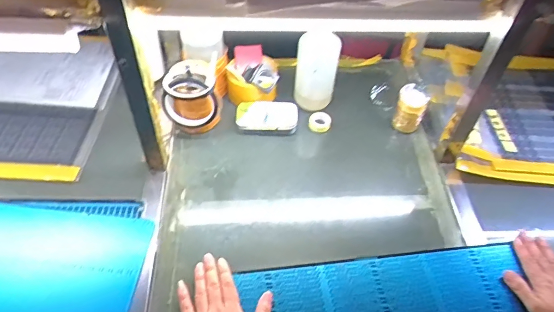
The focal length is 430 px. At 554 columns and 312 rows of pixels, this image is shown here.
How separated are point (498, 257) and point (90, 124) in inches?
28.78

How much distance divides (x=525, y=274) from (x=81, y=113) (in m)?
0.793

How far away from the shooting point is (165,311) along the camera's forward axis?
23.33 inches

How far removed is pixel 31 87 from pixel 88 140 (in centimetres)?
21.4

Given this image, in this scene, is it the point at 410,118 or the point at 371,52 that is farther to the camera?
the point at 371,52

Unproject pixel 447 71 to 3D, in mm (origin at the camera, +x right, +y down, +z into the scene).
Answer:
(379, -187, 954)

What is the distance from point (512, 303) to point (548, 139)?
376 millimetres

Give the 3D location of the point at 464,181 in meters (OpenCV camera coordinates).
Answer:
(0.332, 0.046, 0.762)

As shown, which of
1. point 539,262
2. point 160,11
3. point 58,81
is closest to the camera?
point 160,11

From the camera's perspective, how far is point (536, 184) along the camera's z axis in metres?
0.757

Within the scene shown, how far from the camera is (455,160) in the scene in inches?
29.67

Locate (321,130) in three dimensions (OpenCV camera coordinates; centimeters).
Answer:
(8.4, -4.9, 81.2)

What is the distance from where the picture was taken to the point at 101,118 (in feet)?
2.623

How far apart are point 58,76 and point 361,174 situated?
0.647 m

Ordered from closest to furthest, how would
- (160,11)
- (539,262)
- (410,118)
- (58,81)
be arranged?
(160,11), (539,262), (410,118), (58,81)

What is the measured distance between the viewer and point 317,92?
813 millimetres

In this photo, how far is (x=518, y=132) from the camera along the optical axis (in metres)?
0.831

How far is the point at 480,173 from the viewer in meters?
0.751

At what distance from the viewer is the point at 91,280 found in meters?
0.607

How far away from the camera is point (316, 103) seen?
32.79 inches

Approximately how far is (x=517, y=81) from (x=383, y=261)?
1.816 ft

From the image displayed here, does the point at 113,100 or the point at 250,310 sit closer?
the point at 250,310

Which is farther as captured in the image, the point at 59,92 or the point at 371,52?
the point at 371,52
